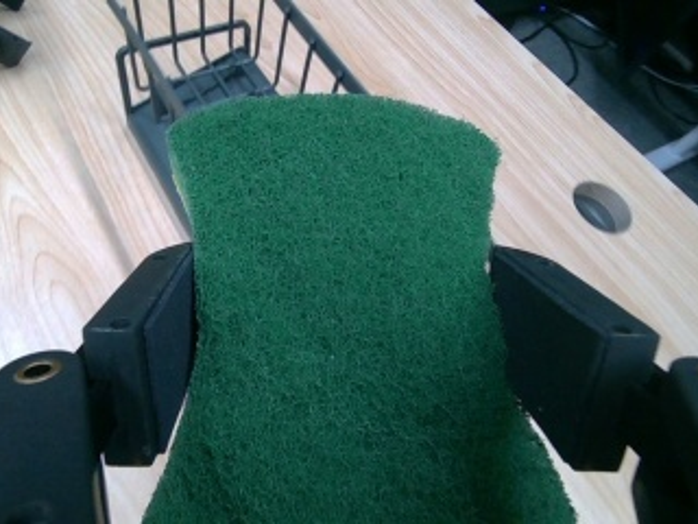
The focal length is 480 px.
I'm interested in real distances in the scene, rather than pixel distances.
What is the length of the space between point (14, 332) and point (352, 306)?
24.0 cm

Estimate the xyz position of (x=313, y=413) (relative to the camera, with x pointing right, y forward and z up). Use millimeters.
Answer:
(-6, 78, -25)

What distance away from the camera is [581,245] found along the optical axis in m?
0.370

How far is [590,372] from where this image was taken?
2.82 inches

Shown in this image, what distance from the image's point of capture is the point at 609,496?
282 millimetres

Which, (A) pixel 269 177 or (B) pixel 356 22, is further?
(B) pixel 356 22

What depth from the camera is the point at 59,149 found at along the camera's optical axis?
0.297 metres

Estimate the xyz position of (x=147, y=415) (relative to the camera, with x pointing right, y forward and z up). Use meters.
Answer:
(-0.029, 0.067, -0.022)

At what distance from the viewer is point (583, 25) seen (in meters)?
1.742

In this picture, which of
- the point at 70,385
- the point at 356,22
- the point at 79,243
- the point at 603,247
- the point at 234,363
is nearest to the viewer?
the point at 70,385

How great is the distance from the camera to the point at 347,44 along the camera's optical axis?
41.8cm

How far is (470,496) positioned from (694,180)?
5.756ft

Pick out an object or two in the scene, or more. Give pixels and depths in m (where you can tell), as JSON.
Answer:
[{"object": "green sponge", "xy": [345, 295], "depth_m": 0.083}, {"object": "dark wire basket", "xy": [199, 60]}]

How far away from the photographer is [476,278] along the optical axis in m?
0.089

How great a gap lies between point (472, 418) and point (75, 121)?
0.334 metres

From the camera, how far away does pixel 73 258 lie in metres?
0.265

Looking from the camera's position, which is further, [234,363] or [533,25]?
[533,25]

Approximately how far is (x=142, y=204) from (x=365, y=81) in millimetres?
213
